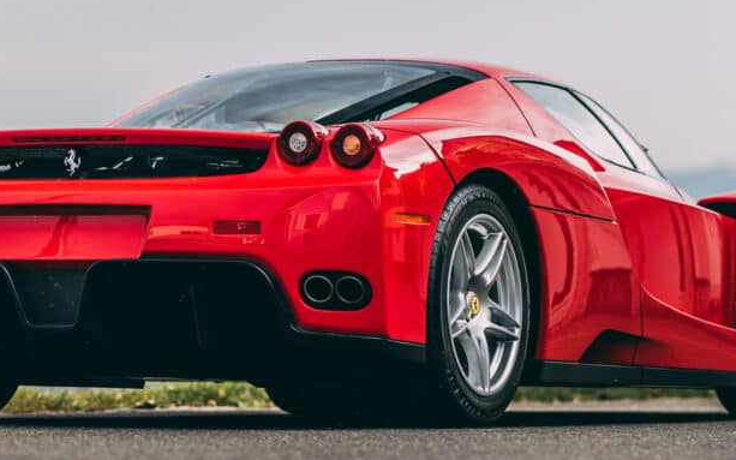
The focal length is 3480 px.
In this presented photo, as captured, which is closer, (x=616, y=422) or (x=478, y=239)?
(x=478, y=239)

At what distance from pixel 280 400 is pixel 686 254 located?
173 centimetres

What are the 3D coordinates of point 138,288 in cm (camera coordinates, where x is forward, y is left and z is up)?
(1069, 70, -18)

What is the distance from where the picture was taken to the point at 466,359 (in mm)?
11394

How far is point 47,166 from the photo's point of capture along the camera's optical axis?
434 inches

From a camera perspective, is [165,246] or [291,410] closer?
[165,246]

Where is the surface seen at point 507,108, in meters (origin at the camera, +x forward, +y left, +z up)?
(12.64, -0.51, 0.44)

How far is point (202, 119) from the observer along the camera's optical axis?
1229cm

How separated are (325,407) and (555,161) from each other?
229cm

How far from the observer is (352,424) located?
12040mm

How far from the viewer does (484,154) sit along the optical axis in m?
11.4

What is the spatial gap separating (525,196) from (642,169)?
2478 mm

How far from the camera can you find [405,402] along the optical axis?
11082 millimetres

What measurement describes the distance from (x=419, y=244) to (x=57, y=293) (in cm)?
114

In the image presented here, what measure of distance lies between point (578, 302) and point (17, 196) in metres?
2.28

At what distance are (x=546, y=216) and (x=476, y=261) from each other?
559mm

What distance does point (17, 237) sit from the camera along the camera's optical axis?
10.9 metres

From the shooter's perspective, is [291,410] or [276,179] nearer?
[276,179]

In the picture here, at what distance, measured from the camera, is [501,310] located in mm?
11599

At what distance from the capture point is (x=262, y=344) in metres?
10.7

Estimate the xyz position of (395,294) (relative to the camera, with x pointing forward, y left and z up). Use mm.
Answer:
(10571, -84, -197)
